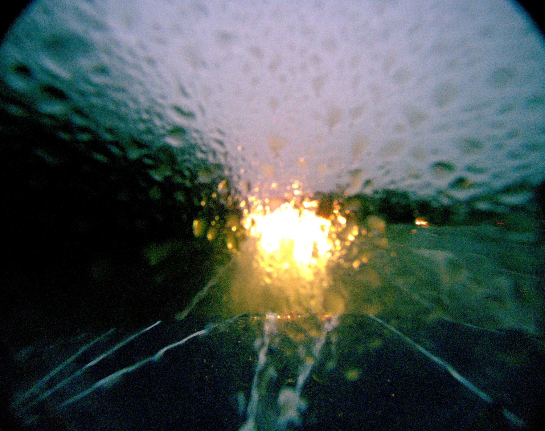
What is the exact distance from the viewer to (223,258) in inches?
316

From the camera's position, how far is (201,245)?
1198cm

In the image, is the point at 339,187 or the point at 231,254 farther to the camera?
the point at 339,187

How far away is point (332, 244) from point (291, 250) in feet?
9.16

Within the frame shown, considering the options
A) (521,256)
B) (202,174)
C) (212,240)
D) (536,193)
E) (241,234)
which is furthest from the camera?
(536,193)

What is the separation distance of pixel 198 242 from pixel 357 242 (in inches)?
427

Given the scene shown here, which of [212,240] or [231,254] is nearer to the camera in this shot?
[231,254]

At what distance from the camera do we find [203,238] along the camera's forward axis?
16.3 metres

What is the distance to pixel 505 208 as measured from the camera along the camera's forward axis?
162 ft

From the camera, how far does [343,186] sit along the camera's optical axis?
56651 mm

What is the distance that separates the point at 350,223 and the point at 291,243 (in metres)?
23.3

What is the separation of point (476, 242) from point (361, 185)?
6121 centimetres

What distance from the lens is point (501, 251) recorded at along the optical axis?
314 inches

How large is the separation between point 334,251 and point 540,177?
220 feet

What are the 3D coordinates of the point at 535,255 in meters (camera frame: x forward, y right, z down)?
(7.09, 9.69, 1.40)

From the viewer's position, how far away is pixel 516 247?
843cm

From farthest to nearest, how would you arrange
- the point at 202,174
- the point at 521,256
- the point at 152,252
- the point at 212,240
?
1. the point at 202,174
2. the point at 212,240
3. the point at 152,252
4. the point at 521,256

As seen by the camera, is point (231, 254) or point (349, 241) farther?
point (349, 241)

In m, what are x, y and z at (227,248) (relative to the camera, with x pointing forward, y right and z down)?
(10.44, -2.51, 1.67)

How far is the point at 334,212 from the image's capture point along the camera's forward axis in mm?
54974

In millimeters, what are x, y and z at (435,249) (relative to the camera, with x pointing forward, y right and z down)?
(16868, 14310, 2839)

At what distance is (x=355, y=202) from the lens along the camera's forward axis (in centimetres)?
4713

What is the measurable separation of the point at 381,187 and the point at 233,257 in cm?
6291
